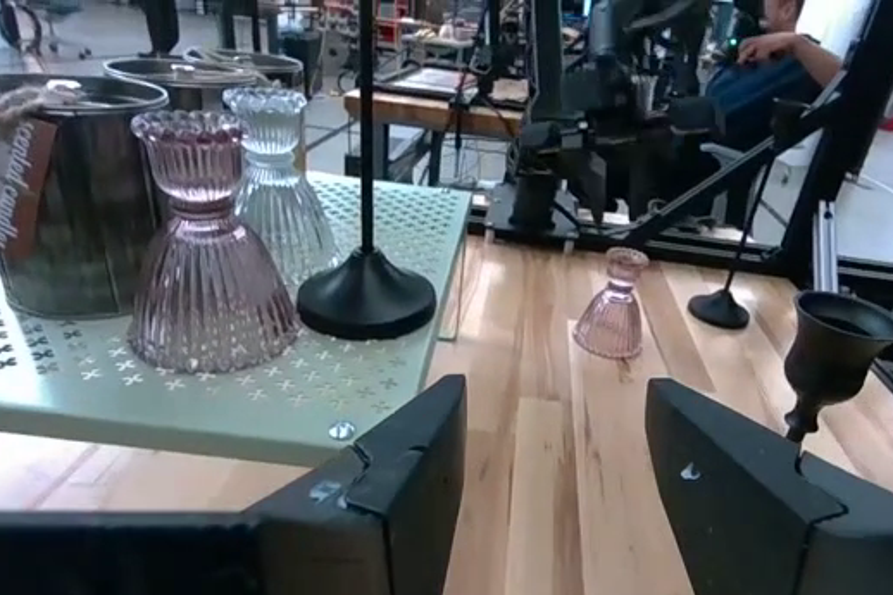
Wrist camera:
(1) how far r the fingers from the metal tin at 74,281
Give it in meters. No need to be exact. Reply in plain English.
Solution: It measures 0.24 meters.
